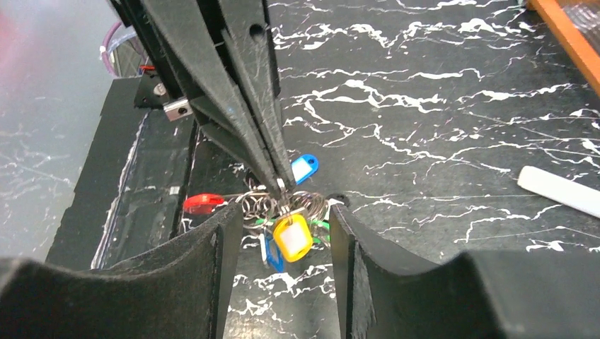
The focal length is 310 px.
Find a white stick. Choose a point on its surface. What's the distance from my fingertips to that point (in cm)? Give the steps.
Where the fingertips would meet: at (284, 209), depth ~ 14.9 cm
White stick: at (561, 190), depth ~ 27.7 cm
Ahead = object depth - fingertip depth = 27.7 - 14.9 = 12.8 cm
Right of the fingertips ~ 24.6 cm
Down from the fingertips ~ -0.1 cm
Distance = sqrt(ahead**2 + right**2 + down**2) = sqrt(12.8**2 + 24.6**2 + (-0.1)**2) = 27.7 cm
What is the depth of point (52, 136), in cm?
37.0
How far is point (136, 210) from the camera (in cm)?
31.4
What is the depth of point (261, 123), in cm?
15.3
